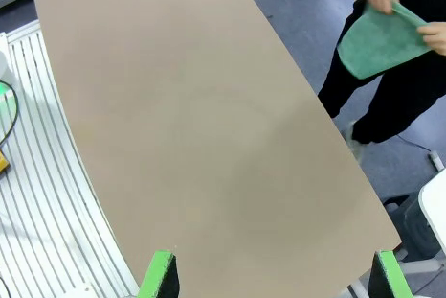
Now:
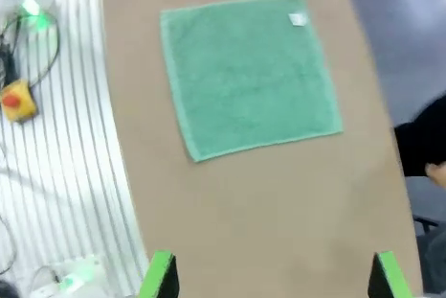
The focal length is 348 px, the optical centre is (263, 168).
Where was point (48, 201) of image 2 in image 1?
[33, 245]
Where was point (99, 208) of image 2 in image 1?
[79, 239]
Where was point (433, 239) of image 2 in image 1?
[407, 207]
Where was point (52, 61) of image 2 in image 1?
[14, 120]
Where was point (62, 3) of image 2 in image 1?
[14, 69]
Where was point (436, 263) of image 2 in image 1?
[417, 229]
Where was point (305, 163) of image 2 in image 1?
[251, 148]
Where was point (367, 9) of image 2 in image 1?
[292, 24]
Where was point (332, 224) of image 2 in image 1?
[292, 196]
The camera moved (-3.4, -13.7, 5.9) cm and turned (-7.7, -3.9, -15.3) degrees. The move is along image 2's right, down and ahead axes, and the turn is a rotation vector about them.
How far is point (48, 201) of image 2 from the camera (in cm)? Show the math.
Same point in image 1: (33, 245)
Lens distortion: too large to triangulate
Depth by eye ≈ 69.5 cm
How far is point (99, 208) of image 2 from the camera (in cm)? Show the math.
Same point in image 1: (79, 239)
Lens distortion: too large to triangulate
Depth by eye ≈ 72.8 cm
